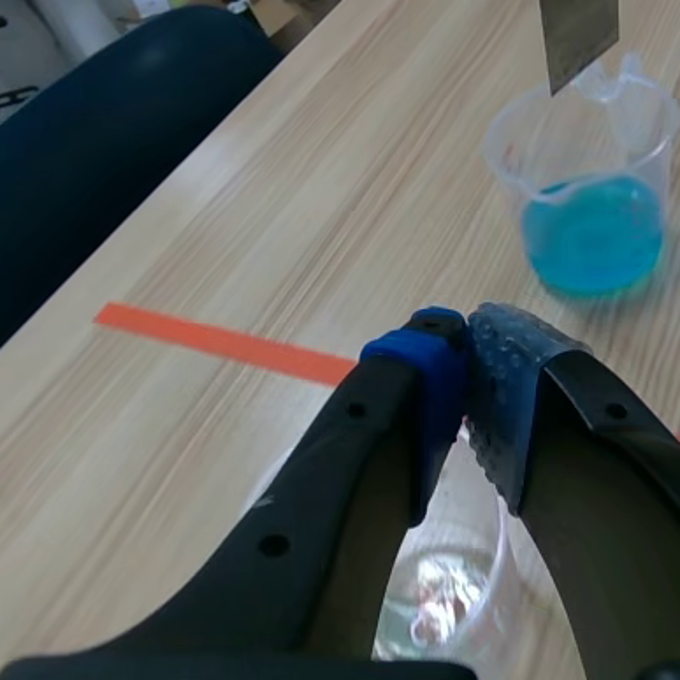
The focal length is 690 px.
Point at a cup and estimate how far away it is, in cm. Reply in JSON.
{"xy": [578, 159], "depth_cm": 40.1}
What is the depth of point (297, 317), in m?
0.438
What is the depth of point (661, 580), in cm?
7.7
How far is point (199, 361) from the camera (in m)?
0.437
